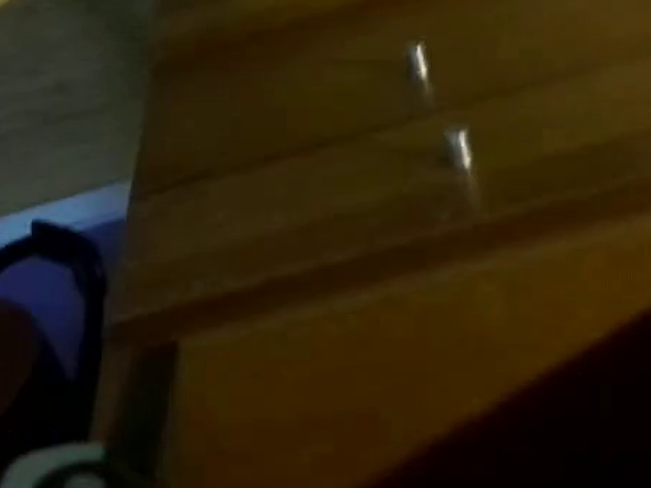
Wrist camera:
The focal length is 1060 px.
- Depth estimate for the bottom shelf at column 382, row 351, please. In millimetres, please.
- approximately 477 millimetres
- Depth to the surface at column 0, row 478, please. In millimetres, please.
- approximately 865 millimetres
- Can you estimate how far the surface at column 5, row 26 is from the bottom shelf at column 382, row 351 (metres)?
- approximately 1.201 metres
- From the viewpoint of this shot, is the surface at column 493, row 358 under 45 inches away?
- yes
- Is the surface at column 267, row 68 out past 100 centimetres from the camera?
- no
